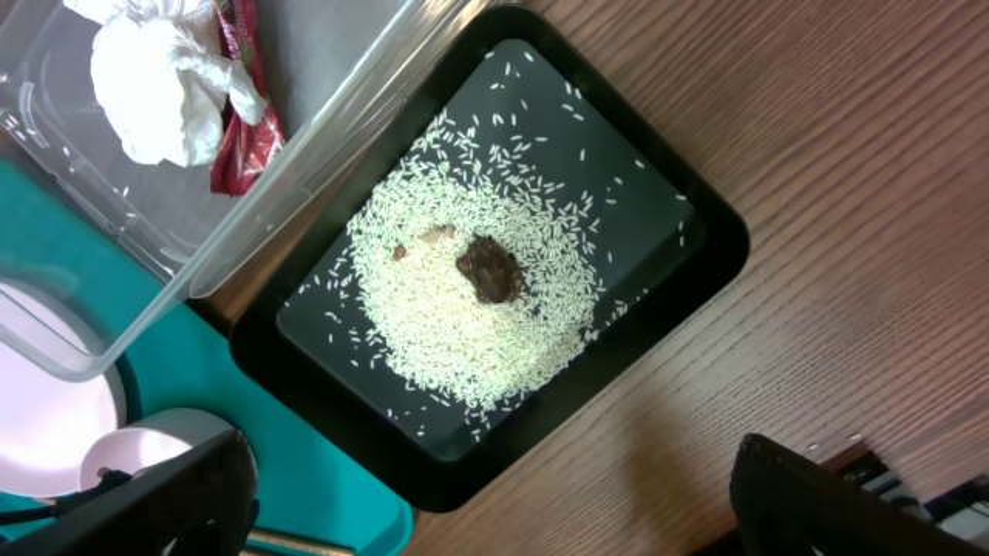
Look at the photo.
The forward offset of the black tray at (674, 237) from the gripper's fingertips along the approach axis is 21.2 centimeters.
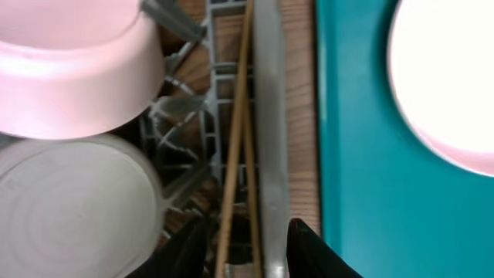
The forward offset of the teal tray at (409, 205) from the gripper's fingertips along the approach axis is 9.6 centimeters.
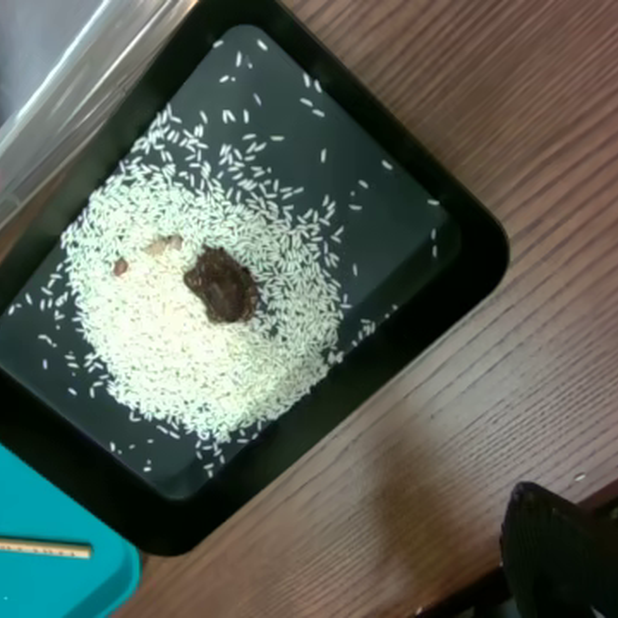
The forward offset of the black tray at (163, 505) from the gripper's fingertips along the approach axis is 20.6 centimeters.
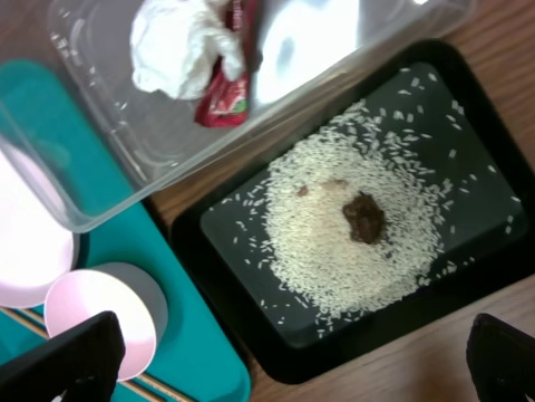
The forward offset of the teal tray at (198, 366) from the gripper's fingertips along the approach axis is 21.0 centimeters.
